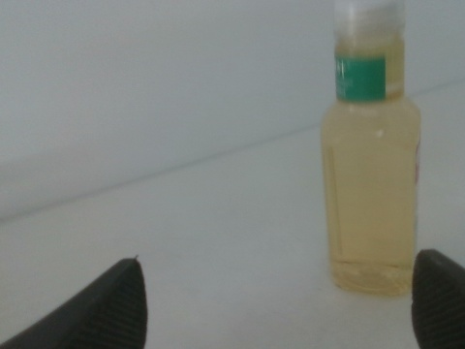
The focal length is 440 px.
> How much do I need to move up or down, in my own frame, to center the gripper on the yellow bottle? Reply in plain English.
Around 4 millimeters up, I think.
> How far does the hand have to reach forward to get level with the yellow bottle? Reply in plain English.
That'd be 156 millimeters.
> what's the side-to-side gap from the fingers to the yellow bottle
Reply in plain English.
61 millimeters to the right to line up with the yellow bottle.
